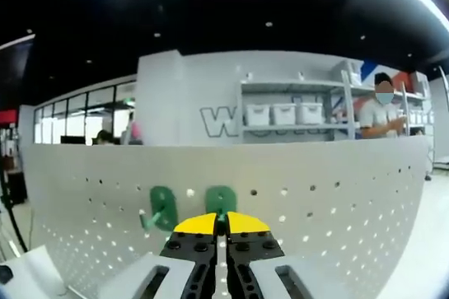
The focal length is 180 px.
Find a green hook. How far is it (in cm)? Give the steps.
Location: (219, 200)
Edges: (205, 204), (236, 204)
Apparent size = 236 − 205 = 31 px
True size ≈ 2.5 cm
Distance = focal length × true size / apparent size = 180 × 2.5 / 31 = 14.5 cm
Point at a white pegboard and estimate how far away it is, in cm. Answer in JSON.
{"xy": [325, 200], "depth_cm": 12.8}
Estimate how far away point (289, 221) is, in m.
0.130
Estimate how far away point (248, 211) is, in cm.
13.4
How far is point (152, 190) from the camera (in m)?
0.141
